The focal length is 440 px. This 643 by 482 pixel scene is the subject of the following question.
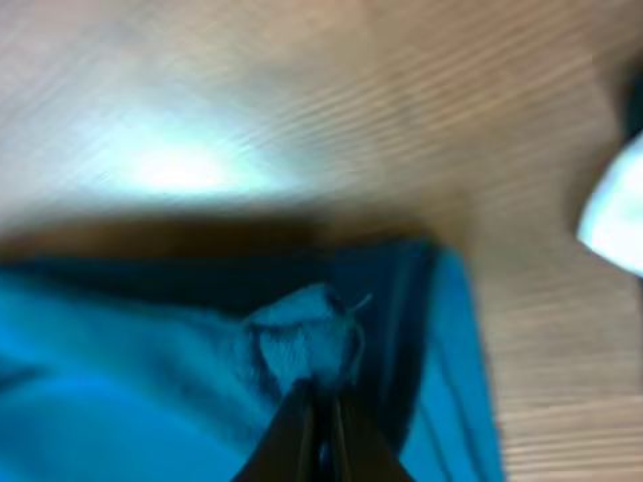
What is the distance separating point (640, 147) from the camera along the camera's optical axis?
0.127m

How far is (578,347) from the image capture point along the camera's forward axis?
161mm

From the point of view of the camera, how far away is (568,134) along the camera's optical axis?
143mm

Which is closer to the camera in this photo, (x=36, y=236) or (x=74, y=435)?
(x=74, y=435)

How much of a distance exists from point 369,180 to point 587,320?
0.097 metres

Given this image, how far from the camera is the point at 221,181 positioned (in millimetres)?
202

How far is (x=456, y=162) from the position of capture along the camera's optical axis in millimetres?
160

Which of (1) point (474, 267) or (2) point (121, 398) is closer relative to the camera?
(1) point (474, 267)

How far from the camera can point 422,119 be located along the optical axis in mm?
160

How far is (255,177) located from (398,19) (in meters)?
0.087

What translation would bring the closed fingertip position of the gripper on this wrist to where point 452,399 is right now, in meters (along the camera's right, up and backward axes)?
(0.052, -0.031, -0.082)

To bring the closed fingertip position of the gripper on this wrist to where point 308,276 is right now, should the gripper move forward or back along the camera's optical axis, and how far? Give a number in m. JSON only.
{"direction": "forward", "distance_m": 0.093}

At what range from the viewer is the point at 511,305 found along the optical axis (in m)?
0.167

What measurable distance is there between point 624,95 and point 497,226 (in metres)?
0.057

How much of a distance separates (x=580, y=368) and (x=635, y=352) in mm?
19

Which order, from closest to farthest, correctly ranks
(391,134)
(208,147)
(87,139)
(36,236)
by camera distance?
(391,134), (208,147), (87,139), (36,236)

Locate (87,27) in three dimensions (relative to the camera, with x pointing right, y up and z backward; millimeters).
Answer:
(-111, 102, -207)

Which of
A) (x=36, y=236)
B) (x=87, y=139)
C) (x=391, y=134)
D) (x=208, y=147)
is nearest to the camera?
(x=391, y=134)

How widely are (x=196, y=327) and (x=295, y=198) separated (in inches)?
2.82

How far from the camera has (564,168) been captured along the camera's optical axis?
0.147 metres

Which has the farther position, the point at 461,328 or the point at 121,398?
the point at 121,398

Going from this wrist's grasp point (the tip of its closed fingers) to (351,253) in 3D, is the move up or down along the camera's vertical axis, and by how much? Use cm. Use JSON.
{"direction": "up", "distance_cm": 2.9}

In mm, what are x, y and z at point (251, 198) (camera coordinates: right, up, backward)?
(-32, 19, -199)

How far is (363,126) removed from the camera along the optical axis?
0.556 ft

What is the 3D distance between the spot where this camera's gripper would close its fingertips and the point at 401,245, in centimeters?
9.3

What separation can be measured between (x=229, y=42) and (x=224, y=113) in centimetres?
2.9

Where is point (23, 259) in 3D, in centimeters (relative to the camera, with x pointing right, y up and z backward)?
(-18.8, -1.1, -27.6)
